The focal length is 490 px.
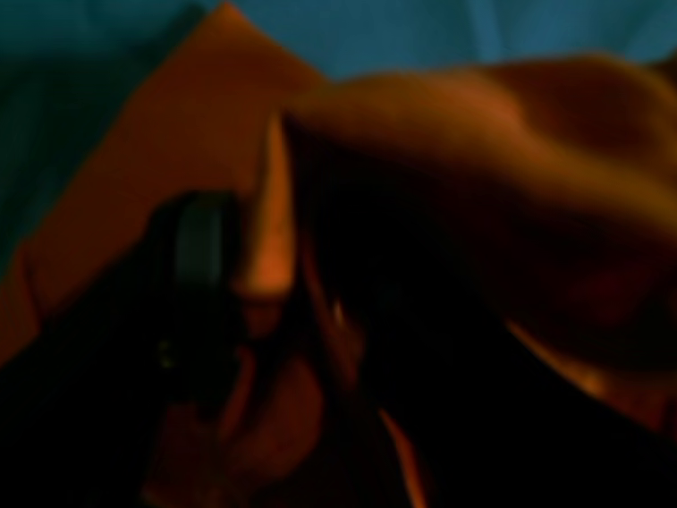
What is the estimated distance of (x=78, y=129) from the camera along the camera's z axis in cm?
15.1

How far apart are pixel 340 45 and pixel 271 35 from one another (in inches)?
0.92

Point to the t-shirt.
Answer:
(604, 165)

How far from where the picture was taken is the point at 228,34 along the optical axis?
15.6 cm

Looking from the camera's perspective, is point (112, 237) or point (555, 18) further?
point (555, 18)

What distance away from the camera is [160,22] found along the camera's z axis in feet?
0.513

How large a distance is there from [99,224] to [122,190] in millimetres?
12

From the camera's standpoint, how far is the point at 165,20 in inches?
6.17

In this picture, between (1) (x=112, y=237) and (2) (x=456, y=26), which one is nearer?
(1) (x=112, y=237)

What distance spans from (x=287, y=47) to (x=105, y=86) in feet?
0.202

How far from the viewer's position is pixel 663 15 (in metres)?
0.183

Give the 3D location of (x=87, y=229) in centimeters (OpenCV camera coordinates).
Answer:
(-7.6, -0.7, 14.0)

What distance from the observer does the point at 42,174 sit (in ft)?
0.494

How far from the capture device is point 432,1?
0.170 m

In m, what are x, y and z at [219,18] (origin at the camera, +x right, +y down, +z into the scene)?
(-0.039, -0.077, 0.156)

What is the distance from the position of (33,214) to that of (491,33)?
166mm

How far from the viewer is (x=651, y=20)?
18.2cm
